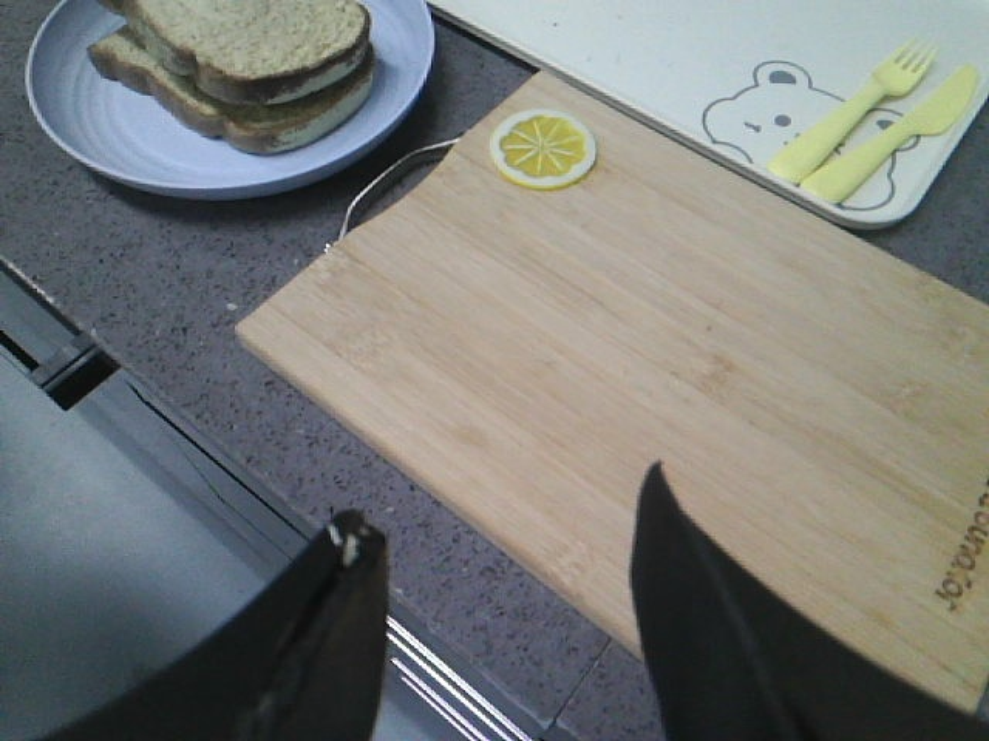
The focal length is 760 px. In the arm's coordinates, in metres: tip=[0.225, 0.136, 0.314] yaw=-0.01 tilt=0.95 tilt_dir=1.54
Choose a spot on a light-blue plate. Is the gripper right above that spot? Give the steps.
Light-blue plate: pixel (112, 127)
Where the gripper would land: (495, 731)
Gap right in the picture ≈ -0.213 m
Gap up in the picture ≈ 0.314 m
Picture right, in the arm's axes = (cos(yaw), sin(yaw)) = (cos(-0.01), sin(-0.01)) = (1.000, -0.010)
Picture up, in the arm's axes = (-sin(yaw), cos(yaw)) = (0.010, 1.000)
Move = gap right × picture right + gap up × picture up = -0.213 × (1.000, -0.010) + 0.314 × (0.010, 1.000) = (-0.210, 0.316) m
Target = tip + move = (0.225, 0.136) + (-0.210, 0.316) = (0.015, 0.452) m
Length of the move = √((-0.210)² + 0.316²) = 0.379 m
Lined up (within 0.02 m)? 0.379 ≥ 0.02, so no
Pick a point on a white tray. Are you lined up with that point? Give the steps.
White tray: pixel (685, 65)
Where the gripper would land: (495, 731)
Gap right in the picture ≈ 0.123 m
Gap up in the picture ≈ 0.374 m
Picture right, in the arm's axes = (cos(yaw), sin(yaw)) = (cos(-0.01), sin(-0.01)) = (1.000, -0.010)
Picture up, in the arm's axes = (-sin(yaw), cos(yaw)) = (0.010, 1.000)
Move = gap right × picture right + gap up × picture up = 0.123 × (1.000, -0.010) + 0.374 × (0.010, 1.000) = (0.127, 0.373) m
Target = tip + move = (0.225, 0.136) + (0.127, 0.373) = (0.352, 0.509) m
Length of the move = √(0.127² + 0.373²) = 0.394 m
Lined up (within 0.02 m)? 0.394 ≥ 0.02, so no
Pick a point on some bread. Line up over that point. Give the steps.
Bread: pixel (266, 53)
Where the gripper would land: (495, 731)
Gap right in the picture ≈ -0.114 m
Gap up in the picture ≈ 0.312 m
Picture right, in the arm's axes = (cos(yaw), sin(yaw)) = (cos(-0.01), sin(-0.01)) = (1.000, -0.010)
Picture up, in the arm's axes = (-sin(yaw), cos(yaw)) = (0.010, 1.000)
Move = gap right × picture right + gap up × picture up = -0.114 × (1.000, -0.010) + 0.312 × (0.010, 1.000) = (-0.111, 0.313) m
Target = tip + move = (0.225, 0.136) + (-0.111, 0.313) = (0.114, 0.449) m
Length of the move = √((-0.111)² + 0.313²) = 0.332 m
Lined up before moving (within 0.02 m)? 0.332 ≥ 0.02, so no
